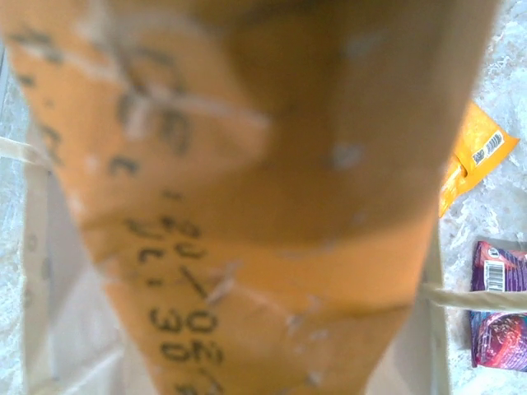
Query: Is rightward gripper motion going to take it toward the purple packet at 498,269?
A) Yes
B) No
Result: A
Query: With the gripper camera fixed, should the orange chips packet at 483,144 be shifted right or left to centre it horizontally?
A) left
B) right
Result: A
Query: Toward the purple packet at 498,269, does the orange chips packet at 483,144 need to move up or down in the image?
A) down
B) up
Result: A
